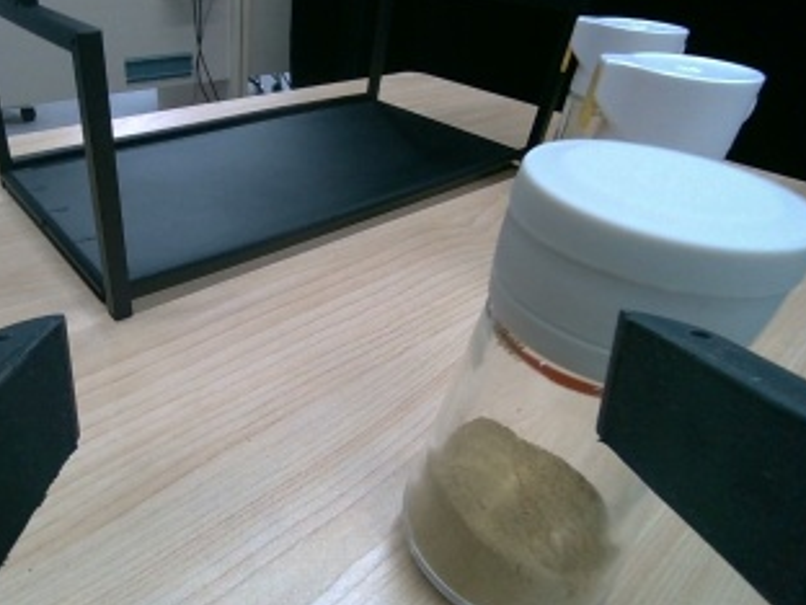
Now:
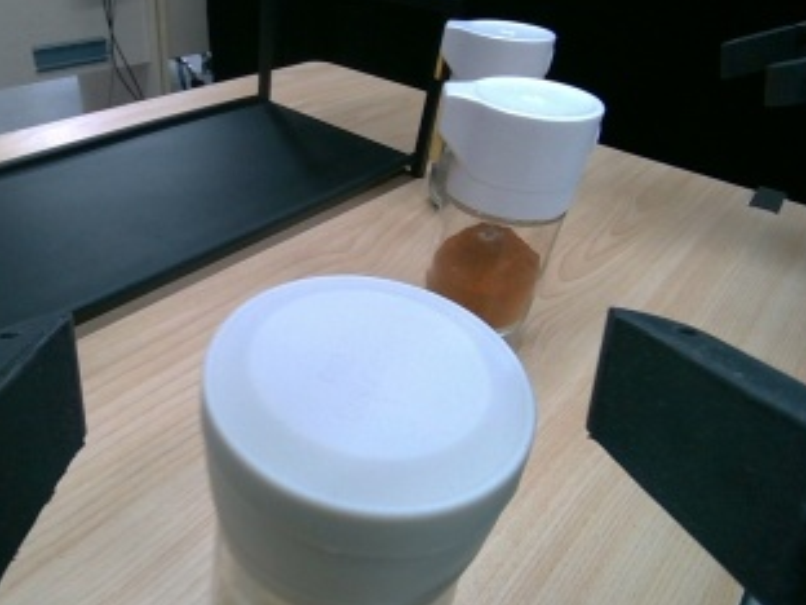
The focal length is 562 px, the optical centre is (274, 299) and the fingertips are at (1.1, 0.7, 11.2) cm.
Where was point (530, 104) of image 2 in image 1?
[687, 71]
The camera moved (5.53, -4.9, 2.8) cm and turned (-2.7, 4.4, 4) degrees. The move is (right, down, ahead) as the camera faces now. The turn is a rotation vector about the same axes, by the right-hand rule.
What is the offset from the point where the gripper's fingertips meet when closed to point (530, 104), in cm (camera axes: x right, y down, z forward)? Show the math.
Same point in image 1: (687, 71)
Lens distortion: small
Corrected for the turn = (687, 71) rotated by (2.7, -4.4, -4) degrees = (615, 26)
Disparity in x = 615 − 530 = 85 px
Pixels from centre = 615 − 274 = 341 px
Depth = (focal length × move right − pixels from centre × move ahead) / disparity = (562 × 5.53 − 341 × 2.8) / 85 = (3107.86 − 954.8) / 85 = 2153.06 / 85 = 25.3 cm
Right of the camera ≈ 11.7 cm
Down from the camera ≈ -8.9 cm
Offset = (right, down, depth) − fingertips = (11.7, -8.9, 25.3) − (1.1, 0.7, 11.2) = (10.6, -9.6, 14.1) cm
Is that point where the fingertips would close? no
